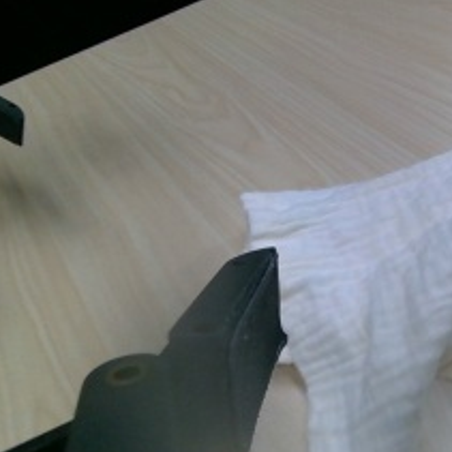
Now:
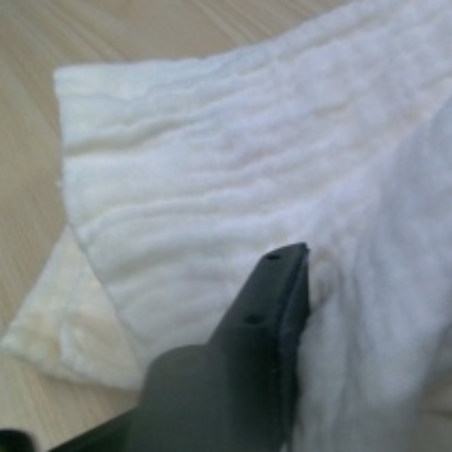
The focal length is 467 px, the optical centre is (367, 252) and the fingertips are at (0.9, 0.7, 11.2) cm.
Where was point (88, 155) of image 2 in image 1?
[263, 239]
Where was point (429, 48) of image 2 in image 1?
[439, 188]
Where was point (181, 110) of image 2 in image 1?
[309, 218]
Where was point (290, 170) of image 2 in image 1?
[364, 248]
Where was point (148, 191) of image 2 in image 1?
[292, 258]
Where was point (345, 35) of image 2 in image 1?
[397, 184]
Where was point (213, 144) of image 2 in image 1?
[325, 235]
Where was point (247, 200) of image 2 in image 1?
[340, 262]
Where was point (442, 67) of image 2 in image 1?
[447, 196]
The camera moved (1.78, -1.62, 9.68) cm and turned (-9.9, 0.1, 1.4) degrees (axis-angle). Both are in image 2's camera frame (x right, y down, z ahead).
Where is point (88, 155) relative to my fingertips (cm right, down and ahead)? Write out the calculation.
Match in image 1: (263, 239)
Lens distortion: small
With the camera's turn undone = (263, 239) rotated by (9.9, -0.1, -1.4) degrees = (259, 160)
Disparity in x = 259 − 88 = 171 px
Pixels from centre = 259 − 367 = -108 px
Depth = (focal length × move right − pixels from centre × move ahead) ÷ disparity = (467 × 1.78 − (-108) × 9.68) ÷ 171 = (831.26 − (-1045.44)) ÷ 171 = 1876.7 ÷ 171 = 11.0 cm
Right of the camera = (x − centre x) × depth ÷ focal length = (88 − 367) × 11.0 ÷ 467 = -6.6 cm
Down from the camera = (y − centre y) × depth ÷ focal length = (155 − 252) × 11.0 ÷ 467 = -2.3 cm
From the fingertips = (right, down, depth) − fingertips = (-6.6, -2.3, 11.0) − (0.9, 0.7, 11.2) = (-7.5, -3.0, -0.2) cm
Between the fingers? no
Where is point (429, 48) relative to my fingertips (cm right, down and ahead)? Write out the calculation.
Match in image 1: (439, 188)
Lens distortion: small
With the camera's turn undone = (439, 188) rotated by (9.9, -0.1, -1.4) degrees = (438, 101)
Disparity in y = 101 − 48 = 53 px
Pixels from centre = 101 − 252 = -151 px
Depth = (focal length × move down − pixels from centre × move ahead) ÷ disparity = (467 × (-1.62) − (-151) × 9.68) ÷ 53 = (-756.54 − (-1461.68)) ÷ 53 = 705.14 ÷ 53 = 13.3 cm
Right of the camera = (x − centre x) × depth ÷ focal length = (429 − 367) × 13.3 ÷ 467 = 1.8 cm
Down from the camera = (y − centre y) × depth ÷ focal length = (48 − 252) × 13.3 ÷ 467 = -5.8 cm
From the fingertips = (right, down, depth) − fingertips = (1.8, -5.8, 13.3) − (0.9, 0.7, 11.2) = (0.9, -6.5, 2.1) cm
Between the fingers? no
